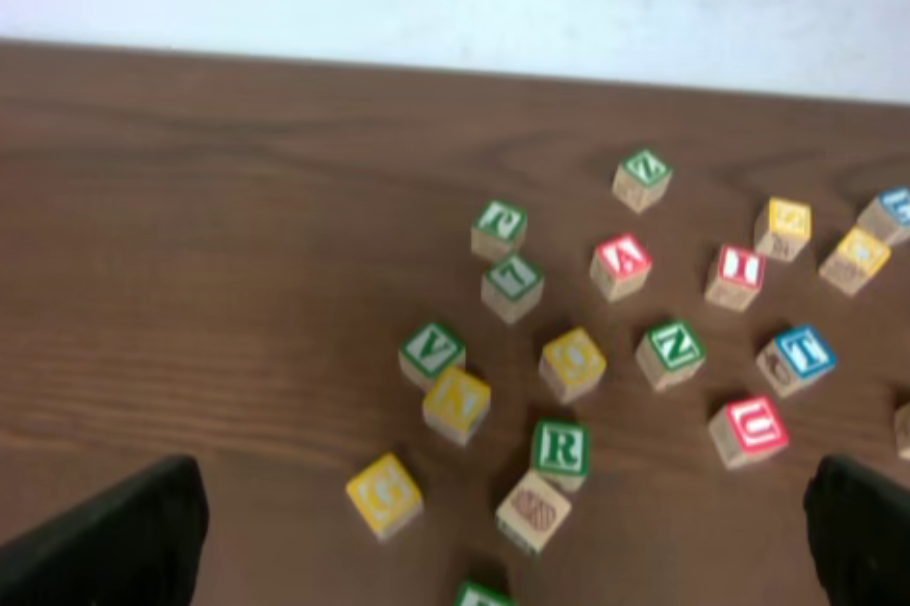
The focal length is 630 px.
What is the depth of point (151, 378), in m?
0.393
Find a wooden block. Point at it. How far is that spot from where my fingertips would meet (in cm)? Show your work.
Where the fingertips would meet: pixel (494, 491), depth ≈ 9.5 cm
Wooden block: pixel (383, 491), depth ≈ 33.5 cm
Forward = object depth - fingertip depth = 33.5 - 9.5 = 24.0 cm
Right of the fingertips ≈ -6.2 cm
Down from the fingertips ≈ 8.5 cm
Distance = √(forward² + right² + down²) = √(24.0² + (-6.2)² + 8.5²) = 26.2 cm
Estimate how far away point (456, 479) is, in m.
0.369
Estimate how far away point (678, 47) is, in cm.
53.0
